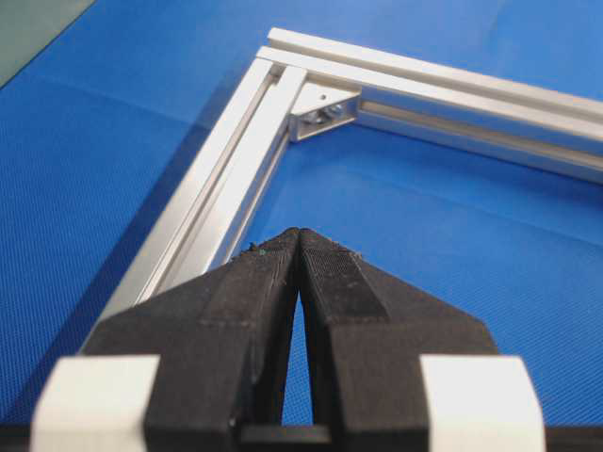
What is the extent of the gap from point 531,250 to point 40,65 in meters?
0.285

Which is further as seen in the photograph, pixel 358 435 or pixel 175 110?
pixel 175 110

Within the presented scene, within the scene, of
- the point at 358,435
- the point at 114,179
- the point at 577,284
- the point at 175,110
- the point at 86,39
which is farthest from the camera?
the point at 86,39

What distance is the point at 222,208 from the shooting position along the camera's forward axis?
25.4 centimetres

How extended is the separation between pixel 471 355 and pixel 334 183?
230mm

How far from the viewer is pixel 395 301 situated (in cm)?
8.7

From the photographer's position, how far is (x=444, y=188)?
298 millimetres

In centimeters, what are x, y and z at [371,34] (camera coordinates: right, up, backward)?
(5.1, 11.9, -38.0)

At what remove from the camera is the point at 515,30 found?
0.390 m

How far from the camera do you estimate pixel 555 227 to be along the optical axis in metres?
0.286

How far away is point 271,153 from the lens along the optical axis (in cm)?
29.2

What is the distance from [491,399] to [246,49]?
0.328m

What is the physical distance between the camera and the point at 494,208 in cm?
29.1

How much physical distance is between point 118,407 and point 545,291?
0.777 ft

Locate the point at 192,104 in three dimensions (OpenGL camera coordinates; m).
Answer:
(-0.054, 0.065, -0.330)

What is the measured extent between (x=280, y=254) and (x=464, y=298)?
15.5 cm

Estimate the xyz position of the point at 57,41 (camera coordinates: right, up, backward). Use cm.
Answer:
(-14.1, 10.9, -36.1)

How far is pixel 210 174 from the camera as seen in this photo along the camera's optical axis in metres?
0.265

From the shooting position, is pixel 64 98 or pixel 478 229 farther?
pixel 64 98

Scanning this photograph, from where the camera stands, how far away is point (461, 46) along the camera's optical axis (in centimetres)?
37.6

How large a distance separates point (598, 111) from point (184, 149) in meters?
0.210

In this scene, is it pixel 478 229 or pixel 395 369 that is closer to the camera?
pixel 395 369

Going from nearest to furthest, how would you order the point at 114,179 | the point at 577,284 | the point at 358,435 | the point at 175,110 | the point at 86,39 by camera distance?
the point at 358,435, the point at 577,284, the point at 114,179, the point at 175,110, the point at 86,39
